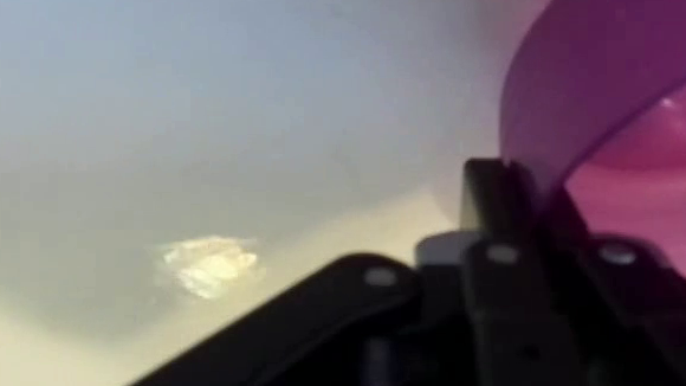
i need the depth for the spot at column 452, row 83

~0.183 metres

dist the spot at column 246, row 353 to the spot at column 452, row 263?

~0.044 metres

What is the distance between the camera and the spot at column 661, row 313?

~0.107 metres

